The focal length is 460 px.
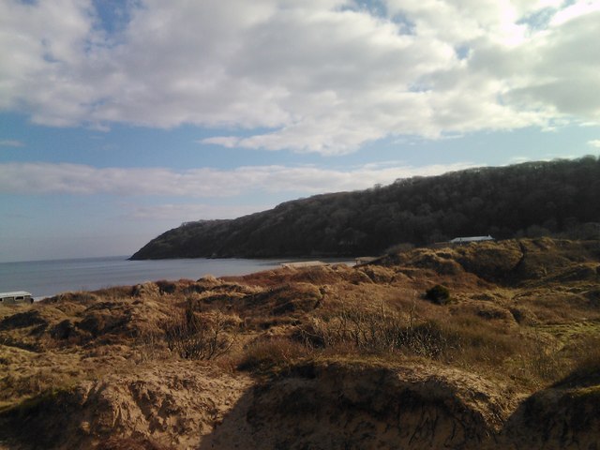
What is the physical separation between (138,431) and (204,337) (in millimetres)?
5352

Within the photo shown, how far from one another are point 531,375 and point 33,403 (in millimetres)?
8756

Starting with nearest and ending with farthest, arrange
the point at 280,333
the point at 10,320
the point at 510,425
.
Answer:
the point at 510,425
the point at 280,333
the point at 10,320

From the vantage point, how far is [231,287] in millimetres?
31016

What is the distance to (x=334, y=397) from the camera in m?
7.70

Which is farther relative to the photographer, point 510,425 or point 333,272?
point 333,272

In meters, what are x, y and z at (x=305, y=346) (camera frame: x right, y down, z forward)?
(0.13, 3.02, 11.37)

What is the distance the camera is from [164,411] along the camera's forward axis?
7816 millimetres

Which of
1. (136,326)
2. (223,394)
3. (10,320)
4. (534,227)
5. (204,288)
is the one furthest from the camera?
(534,227)

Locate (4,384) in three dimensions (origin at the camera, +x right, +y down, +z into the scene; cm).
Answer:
(-678, 366, 1048)

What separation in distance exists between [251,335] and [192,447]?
388 inches

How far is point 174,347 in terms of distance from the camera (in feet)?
39.9

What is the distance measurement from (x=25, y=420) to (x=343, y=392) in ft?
18.2

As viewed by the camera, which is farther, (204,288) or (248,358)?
(204,288)

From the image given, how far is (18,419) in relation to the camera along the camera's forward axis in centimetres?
807

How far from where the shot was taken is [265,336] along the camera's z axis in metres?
15.8

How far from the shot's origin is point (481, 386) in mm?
6883

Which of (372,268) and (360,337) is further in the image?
(372,268)

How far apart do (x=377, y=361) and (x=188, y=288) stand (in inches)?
1045

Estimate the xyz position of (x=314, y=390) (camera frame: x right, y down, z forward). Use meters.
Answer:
(0.25, 2.87, 7.93)

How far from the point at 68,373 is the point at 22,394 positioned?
180cm

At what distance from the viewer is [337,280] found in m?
31.3

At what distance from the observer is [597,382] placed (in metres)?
6.37
